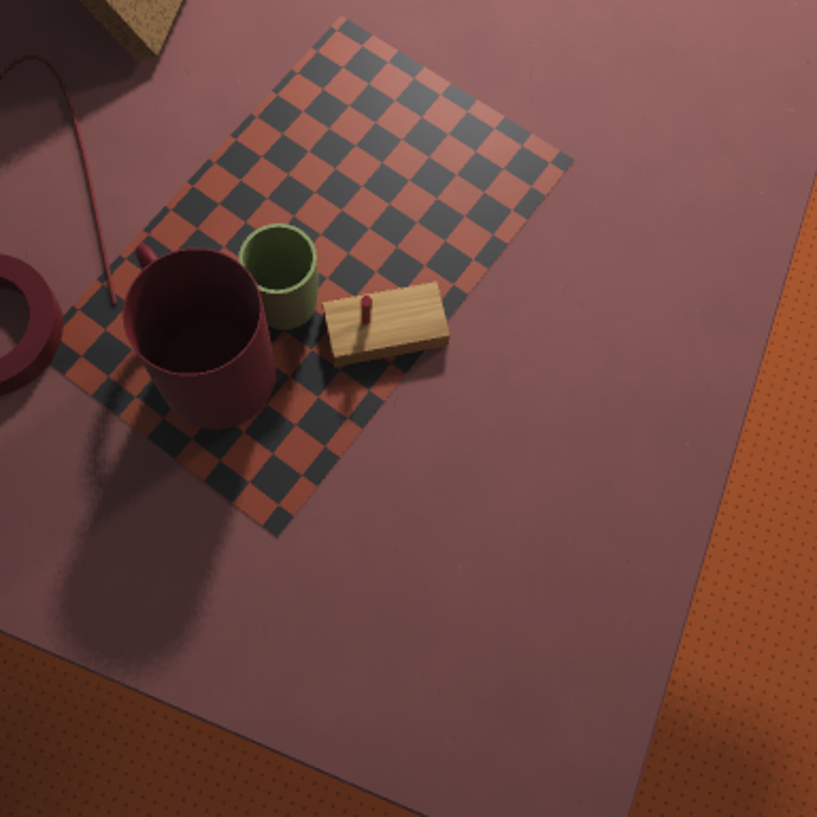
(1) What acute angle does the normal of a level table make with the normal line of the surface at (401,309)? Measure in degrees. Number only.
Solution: 0
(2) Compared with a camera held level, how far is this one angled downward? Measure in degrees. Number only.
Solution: 71
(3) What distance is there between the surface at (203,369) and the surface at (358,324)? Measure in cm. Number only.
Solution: 12.7
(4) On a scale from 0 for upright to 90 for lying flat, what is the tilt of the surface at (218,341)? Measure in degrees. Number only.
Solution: 90
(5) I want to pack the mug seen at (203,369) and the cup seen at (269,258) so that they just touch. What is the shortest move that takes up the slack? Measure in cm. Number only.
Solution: 0.7
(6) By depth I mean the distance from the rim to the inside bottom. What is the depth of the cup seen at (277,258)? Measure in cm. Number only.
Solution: 6.6
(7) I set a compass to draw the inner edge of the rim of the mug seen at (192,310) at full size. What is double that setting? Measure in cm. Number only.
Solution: 9.1
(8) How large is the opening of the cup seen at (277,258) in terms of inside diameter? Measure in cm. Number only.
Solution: 5.2
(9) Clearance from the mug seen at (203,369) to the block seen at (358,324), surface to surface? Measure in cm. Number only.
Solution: 4.5
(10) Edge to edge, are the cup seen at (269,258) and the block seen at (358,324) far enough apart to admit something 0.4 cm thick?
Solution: Yes
